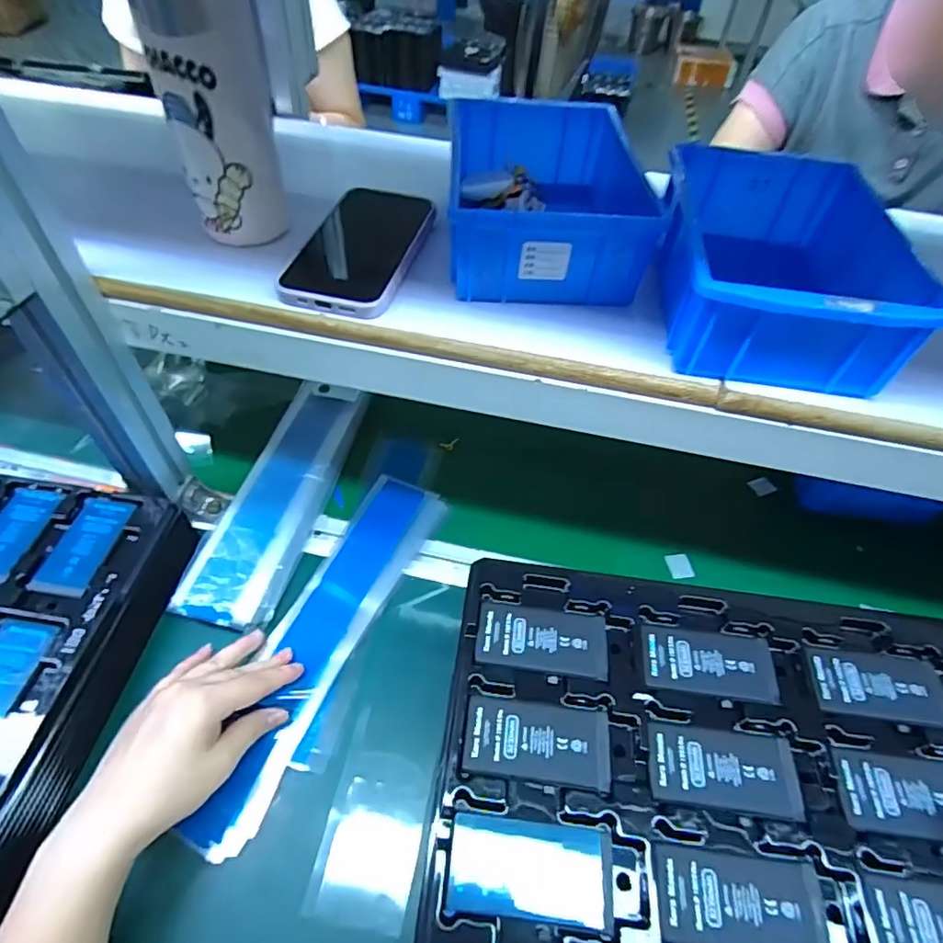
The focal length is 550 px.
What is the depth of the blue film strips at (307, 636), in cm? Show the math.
Edge pixels: (413, 485), (198, 852)
True span ≈ 35.4 cm
Span in the image = √((413 - 198)² + (852 - 485)²) = 425 px
Depth = focal length · true span / span in the image = 550 · 35.4 / 425 = 45.8 cm
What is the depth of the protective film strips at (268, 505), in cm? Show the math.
Edge pixels: (340, 387), (213, 625)
True span ≈ 25.5 cm
Span in the image = √((340 - 213)² + (625 - 387)²) = 270 px
Depth = focal length · true span / span in the image = 550 · 25.5 / 270 = 51.9 cm
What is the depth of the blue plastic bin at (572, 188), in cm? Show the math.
Edge pixels: (448, 218), (668, 218)
True span ≈ 16.3 cm
Span in the image = 668 - 448 = 220 px
Depth = focal length · true span / span in the image = 550 · 16.3 / 220 = 40.8 cm
